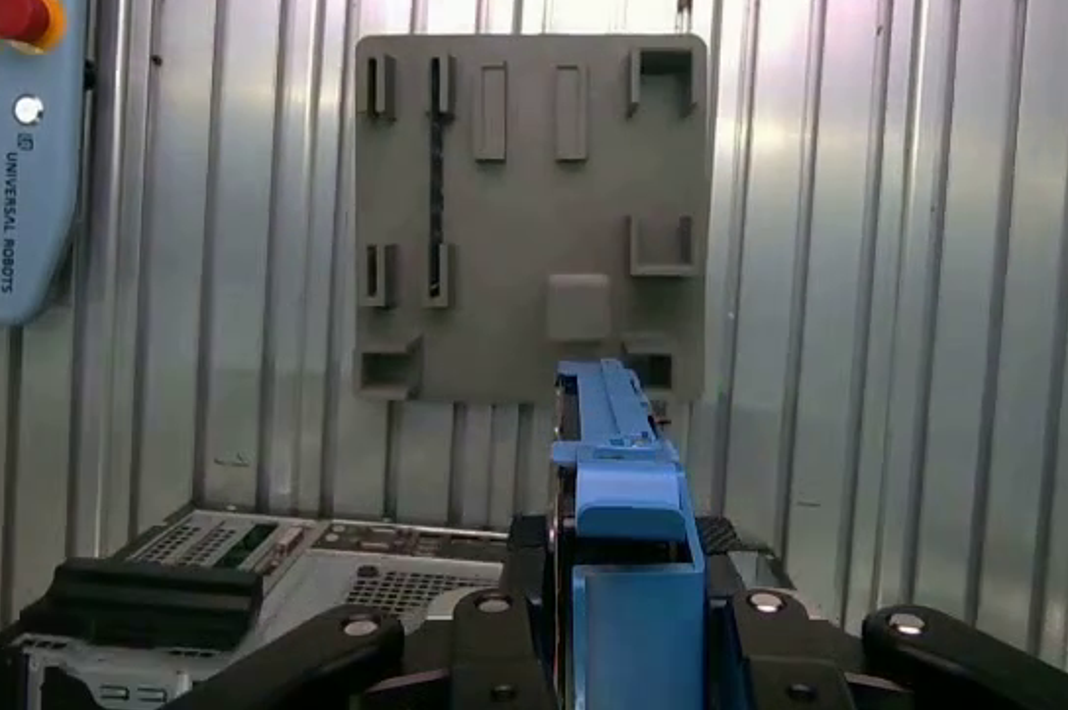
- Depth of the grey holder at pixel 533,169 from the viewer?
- 45.9 centimetres
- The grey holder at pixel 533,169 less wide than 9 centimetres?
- no
